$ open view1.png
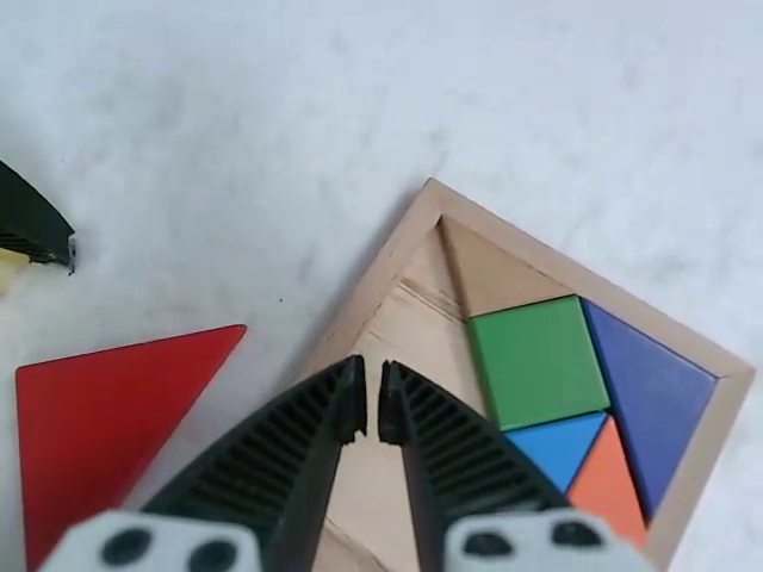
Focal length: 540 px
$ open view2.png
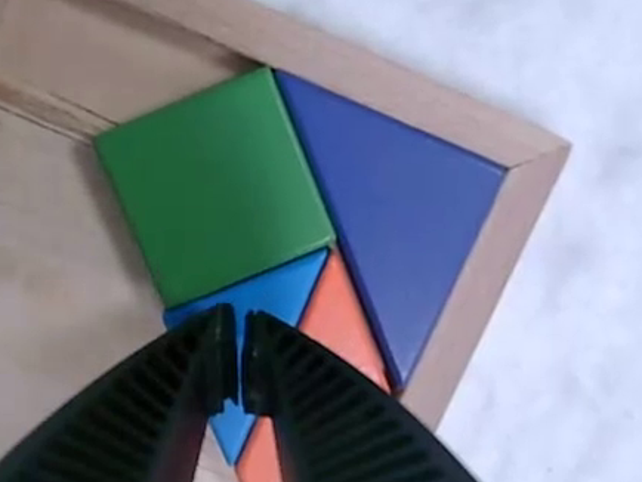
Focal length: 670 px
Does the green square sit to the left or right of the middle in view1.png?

right

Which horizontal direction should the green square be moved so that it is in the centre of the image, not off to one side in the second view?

right

